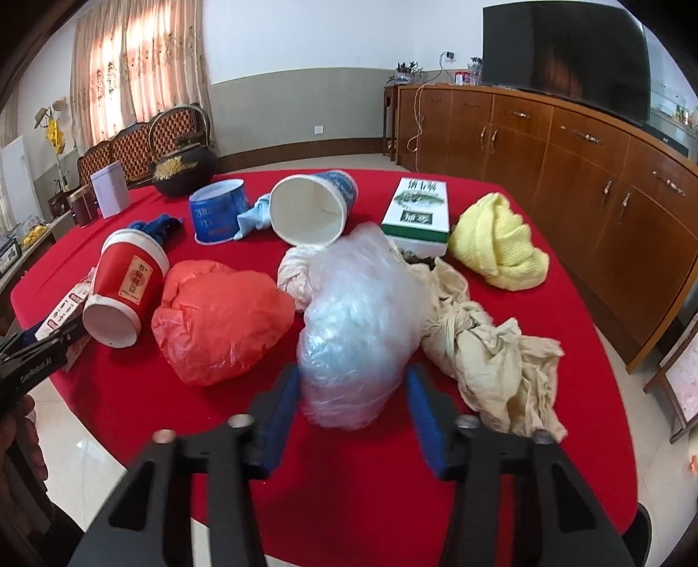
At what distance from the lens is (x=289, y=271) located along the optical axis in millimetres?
174

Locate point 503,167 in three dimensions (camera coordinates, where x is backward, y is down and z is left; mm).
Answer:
(-1050, -669, -753)

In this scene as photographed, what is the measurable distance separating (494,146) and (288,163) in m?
1.908

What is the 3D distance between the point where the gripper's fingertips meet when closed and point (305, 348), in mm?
33

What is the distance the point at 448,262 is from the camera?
0.216m

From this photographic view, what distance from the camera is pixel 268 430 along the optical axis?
0.073 m

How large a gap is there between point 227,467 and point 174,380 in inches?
4.56

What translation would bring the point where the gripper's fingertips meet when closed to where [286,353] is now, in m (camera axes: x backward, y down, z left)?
(-0.024, -0.006, 0.040)

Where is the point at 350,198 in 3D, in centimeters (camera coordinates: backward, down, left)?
(-24.0, -9.8, 0.1)

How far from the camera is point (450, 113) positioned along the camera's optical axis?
1263mm

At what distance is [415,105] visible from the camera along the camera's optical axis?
156.1 centimetres

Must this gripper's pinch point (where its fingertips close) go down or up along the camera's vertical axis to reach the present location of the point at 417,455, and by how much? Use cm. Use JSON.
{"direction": "down", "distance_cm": 3.5}

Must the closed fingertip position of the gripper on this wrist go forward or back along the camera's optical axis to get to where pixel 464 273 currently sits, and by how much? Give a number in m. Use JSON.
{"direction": "forward", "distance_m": 0.077}

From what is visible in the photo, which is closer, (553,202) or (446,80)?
(553,202)

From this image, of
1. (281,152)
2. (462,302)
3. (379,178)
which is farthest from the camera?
(281,152)

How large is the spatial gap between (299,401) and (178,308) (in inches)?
3.05

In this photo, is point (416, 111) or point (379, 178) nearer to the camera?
point (379, 178)

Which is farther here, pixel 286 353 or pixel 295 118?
pixel 295 118

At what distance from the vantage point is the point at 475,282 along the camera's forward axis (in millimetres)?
199

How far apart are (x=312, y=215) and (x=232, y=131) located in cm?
263.4

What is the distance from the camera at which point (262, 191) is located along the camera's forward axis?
39.4 centimetres

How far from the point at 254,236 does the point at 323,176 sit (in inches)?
3.91

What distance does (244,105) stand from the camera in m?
1.874

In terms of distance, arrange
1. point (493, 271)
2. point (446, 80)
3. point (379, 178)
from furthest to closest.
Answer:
point (446, 80) > point (379, 178) > point (493, 271)

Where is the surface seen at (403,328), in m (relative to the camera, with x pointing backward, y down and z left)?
(-0.110, 0.011, -0.022)

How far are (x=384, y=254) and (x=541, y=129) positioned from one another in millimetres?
1225

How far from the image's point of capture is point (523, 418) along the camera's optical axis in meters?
0.086
